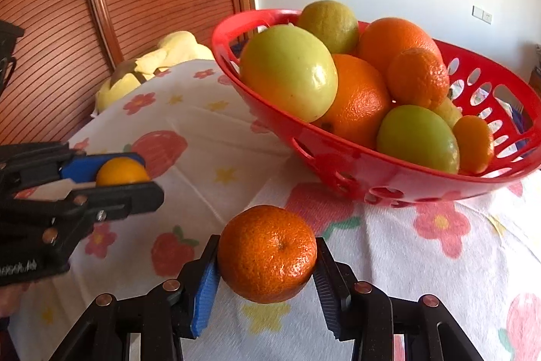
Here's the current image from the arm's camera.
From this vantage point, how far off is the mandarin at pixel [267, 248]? about 9.2 centimetres
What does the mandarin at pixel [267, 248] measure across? about 4.3 centimetres
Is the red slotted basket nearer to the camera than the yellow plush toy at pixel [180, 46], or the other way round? the red slotted basket
